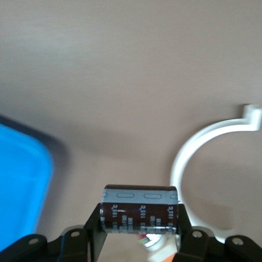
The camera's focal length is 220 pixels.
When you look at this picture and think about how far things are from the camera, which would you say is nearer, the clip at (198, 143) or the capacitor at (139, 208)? the capacitor
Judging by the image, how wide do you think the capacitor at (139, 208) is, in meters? ~0.030 meters
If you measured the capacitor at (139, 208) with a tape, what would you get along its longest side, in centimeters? ~4.7 centimeters
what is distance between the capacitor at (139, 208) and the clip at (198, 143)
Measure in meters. ~0.138 meters
